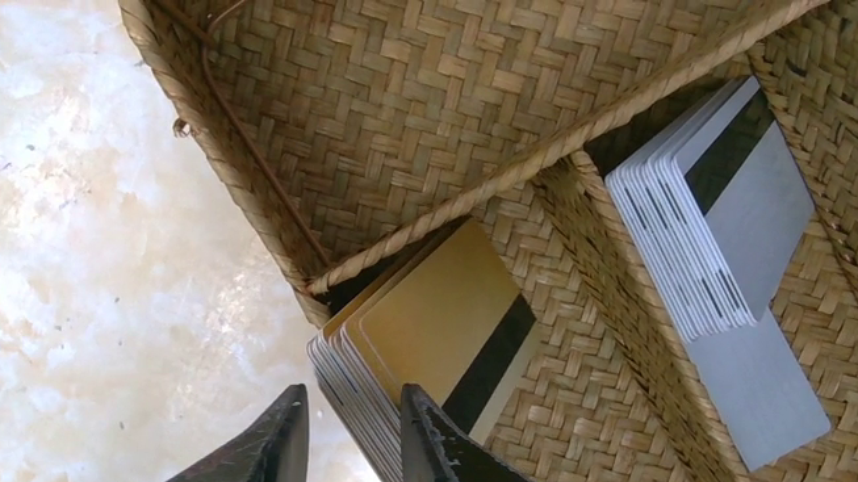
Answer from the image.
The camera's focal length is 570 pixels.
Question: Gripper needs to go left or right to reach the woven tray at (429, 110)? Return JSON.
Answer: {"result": "right"}

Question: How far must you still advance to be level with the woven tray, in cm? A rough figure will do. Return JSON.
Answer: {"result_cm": 11}

